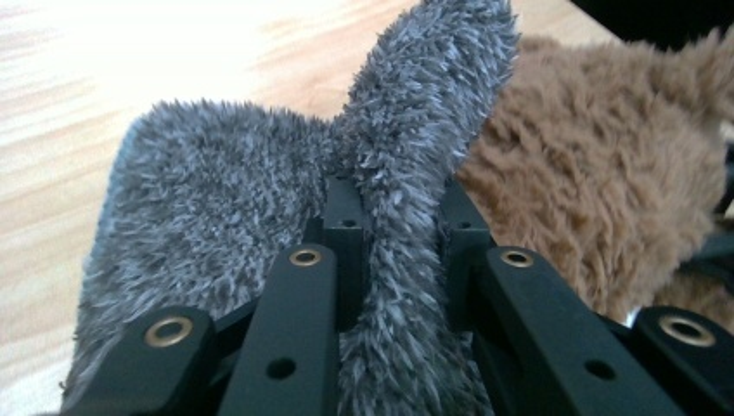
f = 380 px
Question: Which would the camera see as farther away: the table at [106, 78] or the grey plush fabric at [407, 174]?
Answer: The table

Question: The spot at [231, 16] — depth (cm)?
Answer: 29 centimetres

Question: What's the distance to the spot at [135, 91] from the camera position (cm)?
Answer: 24 centimetres

Question: Compute the depth of the spot at [213, 354] in camera coordinates. (Unit: cm)
Answer: 6 centimetres

Question: Give an estimate of the distance between the table at [106, 78] and the spot at [135, 91]. (Unit: cm)
Answer: 2 centimetres

Question: In terms of distance to the camera, which is greater: the spot at [194, 47] or the spot at [77, 215]?
Answer: The spot at [194, 47]

Question: Give the 3D distance separating the grey plush fabric at [407, 174] and the spot at [77, 215]. (Unit: cm)
Answer: 19 centimetres

